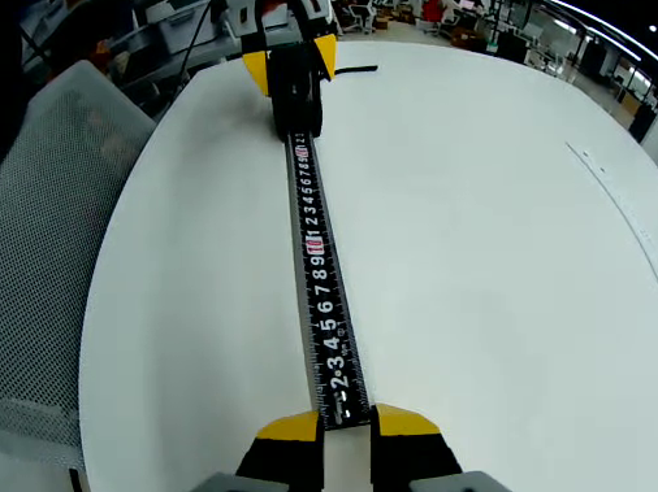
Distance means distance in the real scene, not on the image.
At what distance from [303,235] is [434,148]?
0.157 m

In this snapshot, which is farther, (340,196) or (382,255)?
(340,196)

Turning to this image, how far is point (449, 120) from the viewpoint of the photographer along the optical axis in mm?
269

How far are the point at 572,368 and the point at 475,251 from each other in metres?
0.109

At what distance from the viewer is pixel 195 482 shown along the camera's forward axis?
9.4 centimetres

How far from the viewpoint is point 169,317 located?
15.2 centimetres

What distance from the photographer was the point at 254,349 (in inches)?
5.46

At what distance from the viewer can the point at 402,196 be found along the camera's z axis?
197 mm

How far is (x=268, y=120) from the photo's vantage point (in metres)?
0.279

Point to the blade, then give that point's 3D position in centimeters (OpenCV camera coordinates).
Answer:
(317,286), at (-0.6, 2.2, 14.8)

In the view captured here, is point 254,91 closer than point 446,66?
Yes

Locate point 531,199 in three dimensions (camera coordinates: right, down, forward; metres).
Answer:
(0.179, -0.049, 0.196)

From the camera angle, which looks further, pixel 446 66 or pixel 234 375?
pixel 446 66

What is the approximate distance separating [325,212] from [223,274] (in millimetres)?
78

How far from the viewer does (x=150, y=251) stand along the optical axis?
0.185 m

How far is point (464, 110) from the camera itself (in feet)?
0.945

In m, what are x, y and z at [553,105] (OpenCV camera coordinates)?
(0.433, -0.306, 0.360)

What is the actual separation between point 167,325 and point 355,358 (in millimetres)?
120
